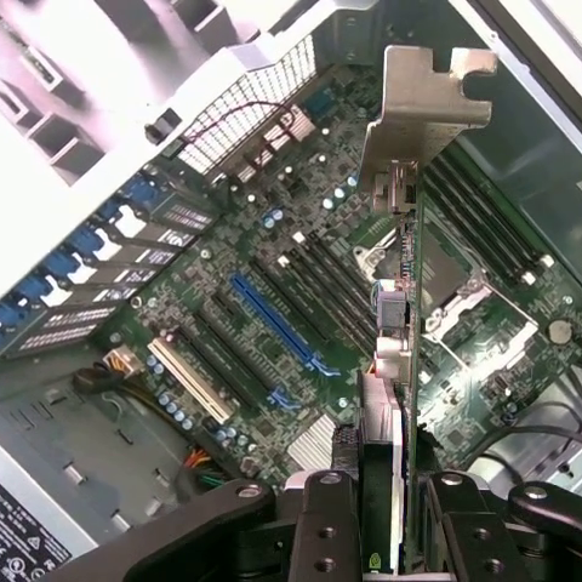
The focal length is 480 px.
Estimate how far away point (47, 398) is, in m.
0.297
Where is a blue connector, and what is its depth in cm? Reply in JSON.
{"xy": [240, 284], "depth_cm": 37.9}
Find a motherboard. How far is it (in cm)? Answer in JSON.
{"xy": [251, 336], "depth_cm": 38.8}
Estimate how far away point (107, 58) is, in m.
0.390
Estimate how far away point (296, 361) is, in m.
0.389
